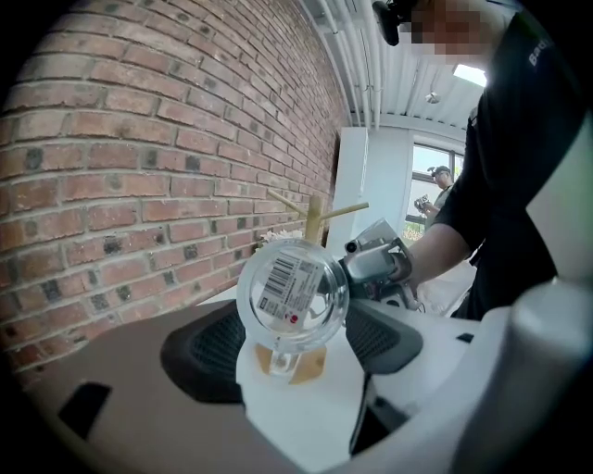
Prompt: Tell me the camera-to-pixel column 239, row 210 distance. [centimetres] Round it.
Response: Looks like 46 cm.

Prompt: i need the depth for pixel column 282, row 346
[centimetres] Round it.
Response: I'd say 7 cm.

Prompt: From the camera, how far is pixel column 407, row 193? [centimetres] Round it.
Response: Depth: 207 cm.

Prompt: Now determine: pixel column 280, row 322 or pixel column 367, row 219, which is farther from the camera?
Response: Pixel column 367, row 219 is more distant.

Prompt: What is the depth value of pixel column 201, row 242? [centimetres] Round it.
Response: Roughly 35 cm from the viewpoint.

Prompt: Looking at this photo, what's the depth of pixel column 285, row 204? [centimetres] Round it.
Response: Approximately 20 cm.

